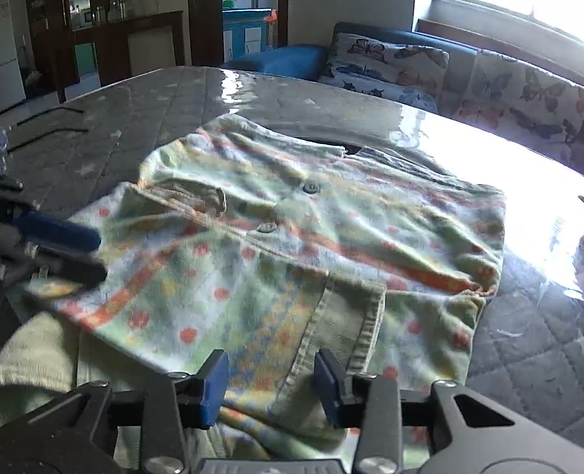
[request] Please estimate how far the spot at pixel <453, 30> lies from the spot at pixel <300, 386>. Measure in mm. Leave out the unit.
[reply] 2231
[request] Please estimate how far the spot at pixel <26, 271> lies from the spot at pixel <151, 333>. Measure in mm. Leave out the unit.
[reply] 72
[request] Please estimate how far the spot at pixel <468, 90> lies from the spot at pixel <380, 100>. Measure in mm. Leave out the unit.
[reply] 1290
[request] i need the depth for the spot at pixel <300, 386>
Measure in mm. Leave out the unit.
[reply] 152
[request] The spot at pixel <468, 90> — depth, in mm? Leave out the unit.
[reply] 1523
